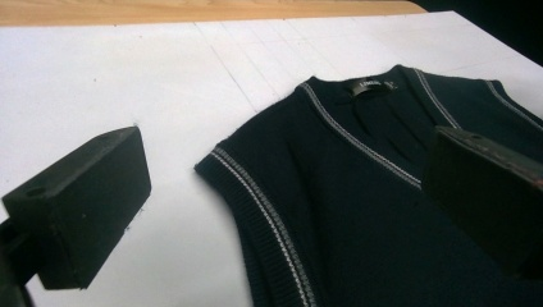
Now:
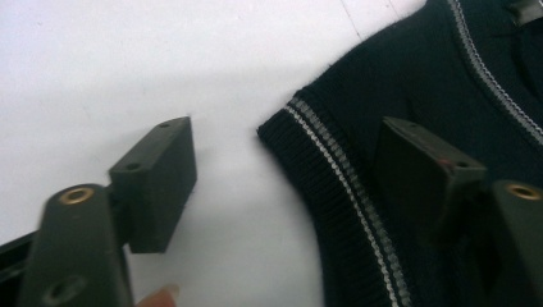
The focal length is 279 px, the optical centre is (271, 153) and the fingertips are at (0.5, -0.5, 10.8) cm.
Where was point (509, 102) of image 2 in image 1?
[353, 139]
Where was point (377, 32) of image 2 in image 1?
[265, 106]
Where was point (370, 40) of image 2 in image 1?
[260, 110]
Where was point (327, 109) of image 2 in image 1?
[240, 156]
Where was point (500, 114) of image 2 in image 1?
[349, 147]
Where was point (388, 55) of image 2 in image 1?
[273, 120]
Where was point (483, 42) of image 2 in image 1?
[331, 108]
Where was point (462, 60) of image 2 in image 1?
[319, 118]
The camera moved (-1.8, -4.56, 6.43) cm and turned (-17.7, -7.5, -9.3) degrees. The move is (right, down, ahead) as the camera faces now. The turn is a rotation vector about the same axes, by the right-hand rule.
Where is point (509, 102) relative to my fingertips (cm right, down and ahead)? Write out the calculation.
In image 1: (353, 139)
Lens distortion: small
Corrected for the turn = (353, 139) rotated by (17.7, 7.5, 9.3) degrees = (410, 64)
Parallax in x = 410 − 509 = -99 px
Pixels from centre = 410 − 271 = 139 px
Depth = (focal length × move right − pixels from centre × move ahead) / parallax = (279 × (-1.8) − 139 × 6.43) / (-99) = (-502.2 − 893.77) / (-99) = -1395.97 / (-99) = 14.1 cm
Right of the camera = (x − centre x) × depth / focal length = (509 − 271) × 14.1 / 279 = 12.0 cm
Down from the camera = (y − centre y) × depth / focal length = (102 − 153) × 14.1 / 279 = -2.6 cm
From the fingertips = (right, down, depth) − fingertips = (12.0, -2.6, 14.1) − (0.5, -0.5, 10.8) = (11.5, -2.1, 3.3) cm
Would the fingertips close on that exact spot? no
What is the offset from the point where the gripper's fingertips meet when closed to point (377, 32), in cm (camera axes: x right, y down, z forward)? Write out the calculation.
In image 1: (265, 106)
Lens distortion: small
Corrected for the turn = (265, 106) rotated by (17.7, 7.5, 9.3) degrees = (319, 11)
Parallax in x = 319 − 377 = -58 px
Pixels from centre = 319 − 271 = 48 px
Depth = (focal length × move right − pixels from centre × move ahead) / parallax = (279 × (-1.8) − 48 × 6.43) / (-58) = (-502.2 − 308.64) / (-58) = -810.84 / (-58) = 14.0 cm
Right of the camera = (x − centre x) × depth / focal length = (377 − 271) × 14.0 / 279 = 5.3 cm
Down from the camera = (y − centre y) × depth / focal length = (32 − 153) × 14.0 / 279 = -6.1 cm
From the fingertips = (right, down, depth) − fingertips = (5.3, -6.1, 14.0) − (0.5, -0.5, 10.8) = (4.8, -5.6, 3.2) cm
Would the fingertips close on that exact spot? no
